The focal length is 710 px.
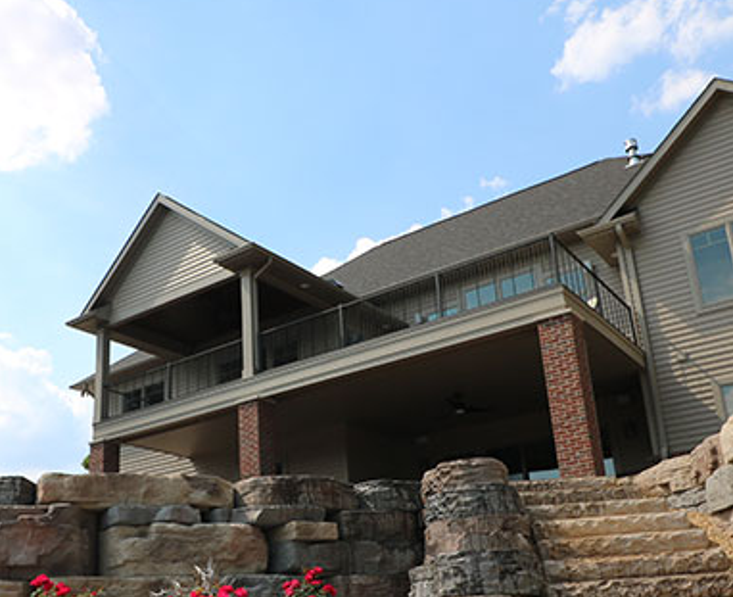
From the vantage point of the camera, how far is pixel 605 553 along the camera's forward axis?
5.26 metres

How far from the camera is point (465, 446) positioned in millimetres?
15081

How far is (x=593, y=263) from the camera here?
1390cm

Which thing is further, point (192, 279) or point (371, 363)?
point (192, 279)

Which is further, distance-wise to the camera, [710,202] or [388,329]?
[388,329]

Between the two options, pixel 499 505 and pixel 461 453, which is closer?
pixel 499 505

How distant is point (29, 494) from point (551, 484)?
16.0ft

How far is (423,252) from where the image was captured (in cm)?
1774

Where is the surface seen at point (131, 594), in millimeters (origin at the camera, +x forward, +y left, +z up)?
(5920, 1982, -2512)

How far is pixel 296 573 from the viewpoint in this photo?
6538 mm

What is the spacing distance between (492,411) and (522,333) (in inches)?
172

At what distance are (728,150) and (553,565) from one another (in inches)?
376

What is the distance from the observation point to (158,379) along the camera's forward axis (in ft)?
58.1

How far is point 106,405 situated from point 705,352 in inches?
466

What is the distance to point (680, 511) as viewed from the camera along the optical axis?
5.87m

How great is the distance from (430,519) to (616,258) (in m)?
8.89

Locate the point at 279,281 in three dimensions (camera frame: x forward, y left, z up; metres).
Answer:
(14.18, 1.67, 0.28)

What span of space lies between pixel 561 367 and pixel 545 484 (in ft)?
9.75

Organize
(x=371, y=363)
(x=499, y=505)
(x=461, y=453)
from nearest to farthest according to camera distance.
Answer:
(x=499, y=505) < (x=371, y=363) < (x=461, y=453)

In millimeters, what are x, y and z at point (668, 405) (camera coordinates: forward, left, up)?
(11198, -4931, -1760)

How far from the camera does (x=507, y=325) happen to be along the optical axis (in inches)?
406

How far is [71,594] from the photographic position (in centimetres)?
567

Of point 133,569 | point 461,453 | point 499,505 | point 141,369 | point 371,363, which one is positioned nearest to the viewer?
point 499,505
